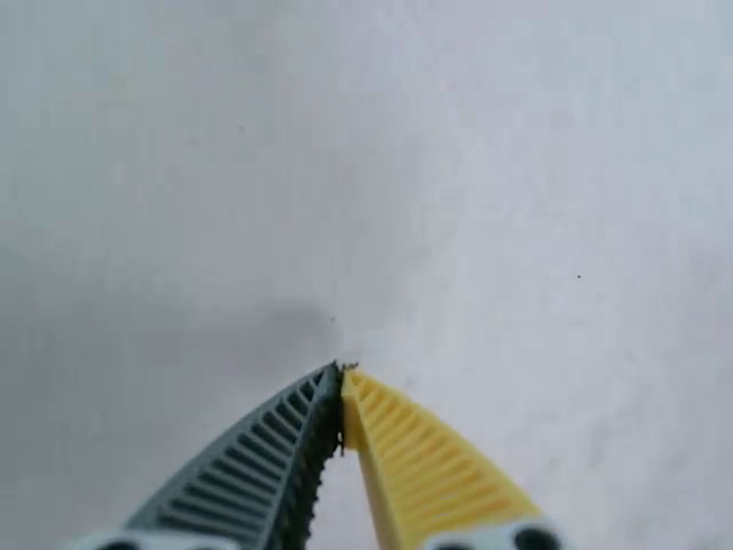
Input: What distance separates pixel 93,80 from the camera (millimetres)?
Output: Somewhere near 135 mm.
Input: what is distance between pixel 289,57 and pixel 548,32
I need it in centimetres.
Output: I get 7.8 cm.
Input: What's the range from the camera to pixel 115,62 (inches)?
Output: Approximately 5.3 in.
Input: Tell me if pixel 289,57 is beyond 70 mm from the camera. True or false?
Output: True
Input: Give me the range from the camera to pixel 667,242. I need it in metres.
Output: Looks like 0.157 m.
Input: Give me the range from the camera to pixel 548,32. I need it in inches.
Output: Depth: 6.1 in.
